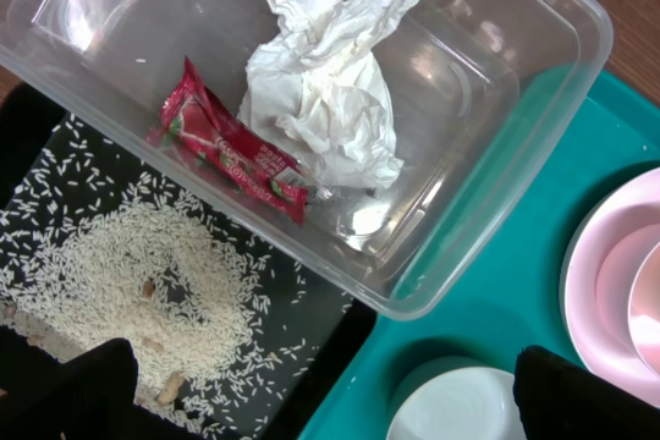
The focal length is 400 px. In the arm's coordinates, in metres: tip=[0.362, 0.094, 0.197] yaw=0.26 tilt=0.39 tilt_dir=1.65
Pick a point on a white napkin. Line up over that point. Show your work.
White napkin: pixel (317, 103)
Spot straight below the gripper: (310, 273)
Offset right in the picture ≈ 0.005 m
Offset up in the picture ≈ 0.098 m
Picture right, in the arm's axes = (cos(yaw), sin(yaw)) = (cos(0.26), sin(0.26)) = (0.966, 0.257)
Picture up, in the arm's axes = (-sin(yaw), cos(yaw)) = (-0.257, 0.966)
Move = offset right * picture right + offset up * picture up = 0.005 * (0.966, 0.257) + 0.098 * (-0.257, 0.966) = (-0.020, 0.096) m
New position = tip + move = (0.362, 0.094) + (-0.020, 0.096) = (0.342, 0.190) m
Length of the move = sqrt((-0.020)^2 + 0.096^2) = 0.098 m
Already lined up (within 0.02 m)? 0.098 >= 0.02, so no
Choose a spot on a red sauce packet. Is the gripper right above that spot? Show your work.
Red sauce packet: pixel (197, 120)
Spot straight below the gripper: (310, 273)
Offset right in the picture ≈ -0.071 m
Offset up in the picture ≈ 0.087 m
Picture right, in the arm's axes = (cos(yaw), sin(yaw)) = (cos(0.26), sin(0.26)) = (0.966, 0.257)
Picture up, in the arm's axes = (-sin(yaw), cos(yaw)) = (-0.257, 0.966)
Move = offset right * picture right + offset up * picture up = -0.071 * (0.966, 0.257) + 0.087 * (-0.257, 0.966) = (-0.091, 0.066) m
New position = tip + move = (0.362, 0.094) + (-0.091, 0.066) = (0.271, 0.160) m
Length of the move = sqrt((-0.091)^2 + 0.066^2) = 0.112 m
Lined up (within 0.02 m)? 0.112 >= 0.02, so no
